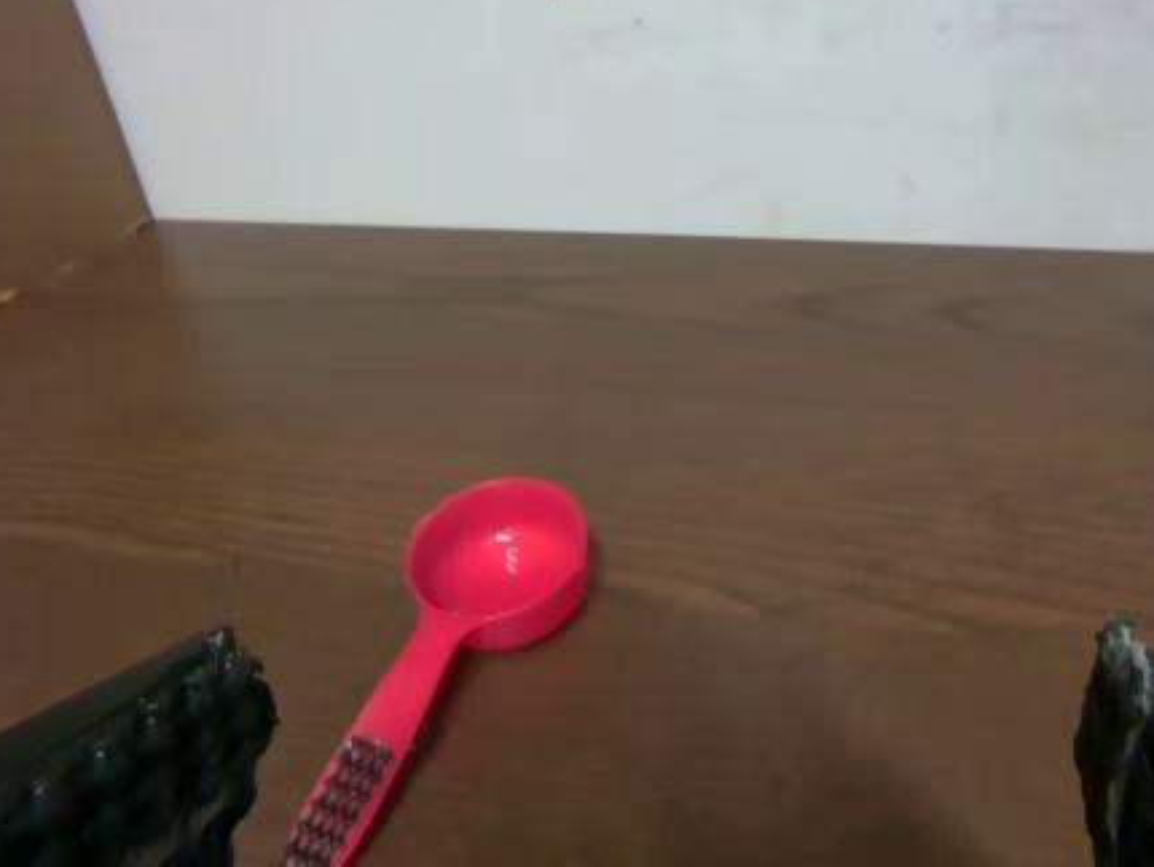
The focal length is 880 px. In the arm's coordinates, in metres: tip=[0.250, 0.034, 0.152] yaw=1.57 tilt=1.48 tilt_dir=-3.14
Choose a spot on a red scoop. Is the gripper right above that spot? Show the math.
Red scoop: pixel (497, 562)
Where the gripper would land: below the picture
Gap right in the picture ≈ -0.074 m
Gap up in the picture ≈ 0.183 m
Picture right, in the arm's axes = (cos(yaw), sin(yaw)) = (cos(1.57), sin(1.57)) = (0.001, 1.000)
Picture up, in the arm's axes = (-sin(yaw), cos(yaw)) = (-1.000, 0.001)
Move = gap right * picture right + gap up * picture up = -0.074 * (0.001, 1.000) + 0.183 * (-1.000, 0.001) = (-0.183, -0.074) m
Target = tip + move = (0.250, 0.034) + (-0.183, -0.074) = (0.067, -0.040) m
Distance to move = sqrt((-0.183)^2 + (-0.074)^2) = 0.197 m
Lined up (within 0.02 m)? 0.197 >= 0.02, so no
